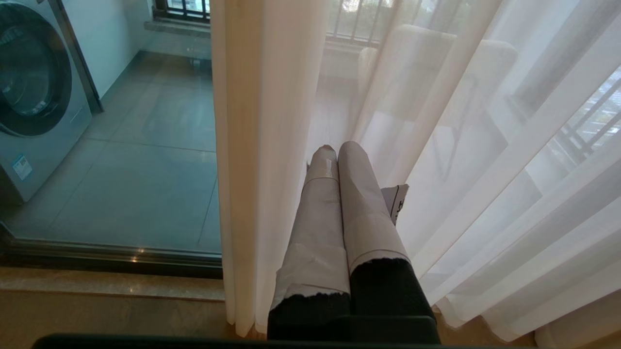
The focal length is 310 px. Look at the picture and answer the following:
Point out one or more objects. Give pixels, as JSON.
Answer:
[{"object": "curtains", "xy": [437, 146]}]

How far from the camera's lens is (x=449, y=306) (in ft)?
3.505
